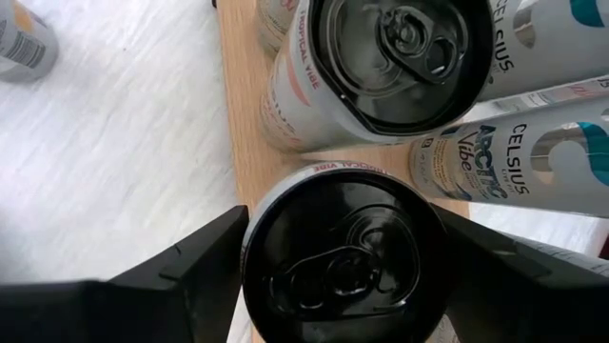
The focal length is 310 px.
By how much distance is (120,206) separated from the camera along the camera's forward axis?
9.77 inches

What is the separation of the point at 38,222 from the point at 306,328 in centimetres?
25.5

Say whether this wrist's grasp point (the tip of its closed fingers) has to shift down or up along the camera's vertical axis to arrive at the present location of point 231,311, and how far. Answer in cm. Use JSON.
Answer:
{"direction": "down", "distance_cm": 2.1}

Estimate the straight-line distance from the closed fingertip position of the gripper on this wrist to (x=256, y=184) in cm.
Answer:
12.6

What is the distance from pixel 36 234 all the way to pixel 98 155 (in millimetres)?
75

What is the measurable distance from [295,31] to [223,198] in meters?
0.201

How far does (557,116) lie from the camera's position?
0.452 feet

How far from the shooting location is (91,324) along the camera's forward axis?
0.120 feet

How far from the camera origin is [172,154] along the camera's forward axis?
10.10 inches

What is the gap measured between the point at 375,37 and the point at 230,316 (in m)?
0.086

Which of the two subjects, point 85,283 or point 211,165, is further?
point 211,165

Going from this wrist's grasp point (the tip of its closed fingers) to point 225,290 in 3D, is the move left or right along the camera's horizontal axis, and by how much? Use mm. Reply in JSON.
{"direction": "left", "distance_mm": 31}

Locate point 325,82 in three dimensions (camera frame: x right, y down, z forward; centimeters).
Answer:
(0.6, -2.3, 7.9)

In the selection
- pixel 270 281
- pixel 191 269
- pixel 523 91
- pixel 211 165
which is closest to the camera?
pixel 191 269

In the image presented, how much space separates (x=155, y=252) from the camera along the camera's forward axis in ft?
0.835

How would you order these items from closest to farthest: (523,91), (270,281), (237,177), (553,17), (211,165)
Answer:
1. (270,281)
2. (553,17)
3. (523,91)
4. (237,177)
5. (211,165)

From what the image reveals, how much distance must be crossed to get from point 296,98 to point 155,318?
74mm

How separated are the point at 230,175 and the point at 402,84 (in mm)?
206

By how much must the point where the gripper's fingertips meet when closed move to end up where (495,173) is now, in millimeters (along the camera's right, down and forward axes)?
(94, -17, 58)

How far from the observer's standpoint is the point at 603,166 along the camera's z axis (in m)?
0.119

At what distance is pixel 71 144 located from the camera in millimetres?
240

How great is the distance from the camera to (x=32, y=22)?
211mm

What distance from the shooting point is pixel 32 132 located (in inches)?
9.21

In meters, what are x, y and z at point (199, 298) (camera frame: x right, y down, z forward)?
(-0.022, 0.027, 0.066)

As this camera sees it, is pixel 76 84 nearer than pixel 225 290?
No

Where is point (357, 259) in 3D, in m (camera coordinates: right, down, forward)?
(0.015, 0.024, 0.083)

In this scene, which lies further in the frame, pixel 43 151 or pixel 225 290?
pixel 43 151
